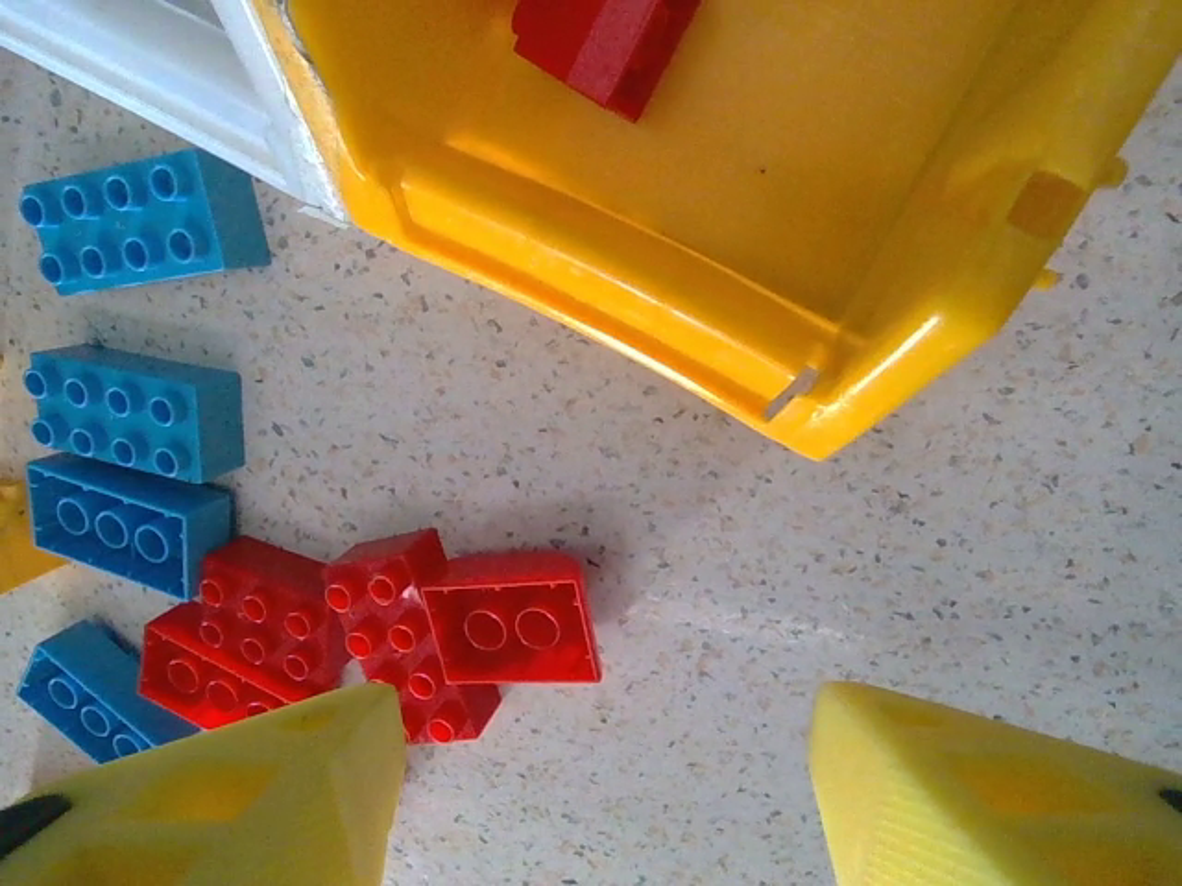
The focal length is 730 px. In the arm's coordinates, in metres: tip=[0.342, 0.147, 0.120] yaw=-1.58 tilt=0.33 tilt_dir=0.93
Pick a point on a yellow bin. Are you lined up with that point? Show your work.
Yellow bin: at (610, 296)
Where the gripper would land: (710, 475)
Error right in the image ≈ -0.016 m
Error up in the image ≈ 0.050 m
Image right, in the arm's axes = (cos(yaw), sin(yaw)) = (cos(-1.58), sin(-1.58)) = (-0.009, -1.000)
Image up, in the arm's axes = (-sin(yaw), cos(yaw)) = (1.000, -0.009)
Move = error right · image right + error up · image up = -0.016 · (-0.009, -1.000) + 0.050 · (1.000, -0.009) = (0.050, 0.016) m
Target = tip + move = (0.342, 0.147) + (0.050, 0.016) = (0.392, 0.163) m
Length of the move = √(0.050² + 0.016²) = 0.052 m
Lined up (within 0.02 m)? 0.052 ≥ 0.02, so no
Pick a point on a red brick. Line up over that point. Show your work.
Red brick: at (601, 45)
Where the gripper would land: (710, 475)
Error right in the image ≈ -0.021 m
Error up in the image ≈ 0.099 m
Image right, in the arm's axes = (cos(yaw), sin(yaw)) = (cos(-1.58), sin(-1.58)) = (-0.009, -1.000)
Image up, in the arm's axes = (-sin(yaw), cos(yaw)) = (1.000, -0.009)
Move = error right · image right + error up · image up = -0.021 · (-0.009, -1.000) + 0.099 · (1.000, -0.009) = (0.099, 0.020) m
Target = tip + move = (0.342, 0.147) + (0.099, 0.020) = (0.441, 0.167) m
Length of the move = √(0.099² + 0.020²) = 0.101 m
Lined up before the move (within 0.02 m)? 0.101 ≥ 0.02, so no
